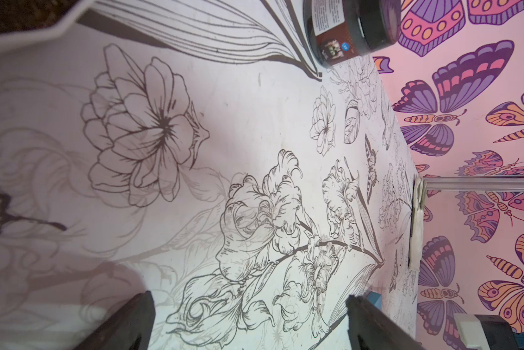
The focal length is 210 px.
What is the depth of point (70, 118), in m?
0.076
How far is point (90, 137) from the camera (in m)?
0.080
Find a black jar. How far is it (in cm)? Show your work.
Pixel: (350, 28)
Opposite edges: (306, 33), (399, 33)
Size in pixels = 399 − 306 = 93 px
True size ≈ 7.5 cm
Distance = focal length × true size ÷ size in pixels = 210 × 7.5 ÷ 93 = 16.9 cm
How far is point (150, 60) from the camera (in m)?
0.094
